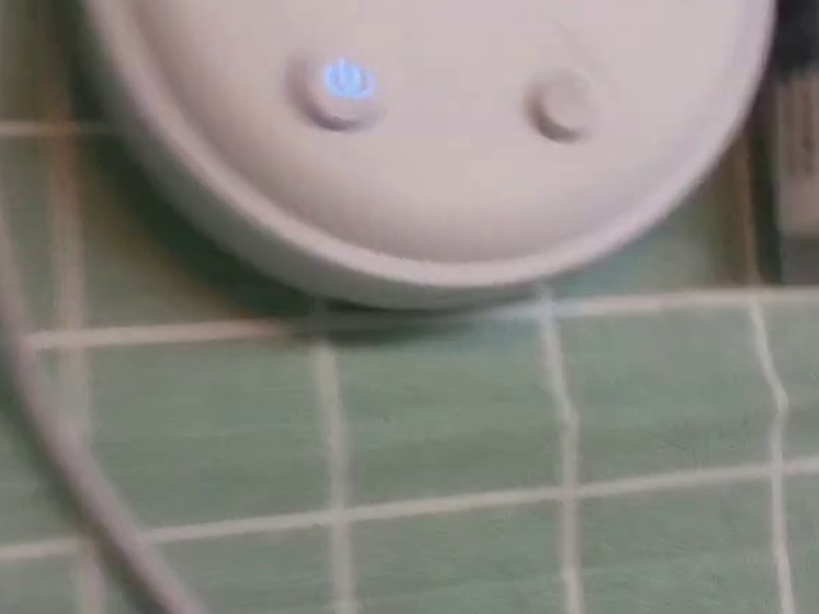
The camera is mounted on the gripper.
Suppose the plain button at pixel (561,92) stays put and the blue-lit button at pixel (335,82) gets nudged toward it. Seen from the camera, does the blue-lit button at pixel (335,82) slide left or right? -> right
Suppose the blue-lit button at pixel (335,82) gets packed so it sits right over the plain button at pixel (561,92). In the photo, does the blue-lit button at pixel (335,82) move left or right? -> right
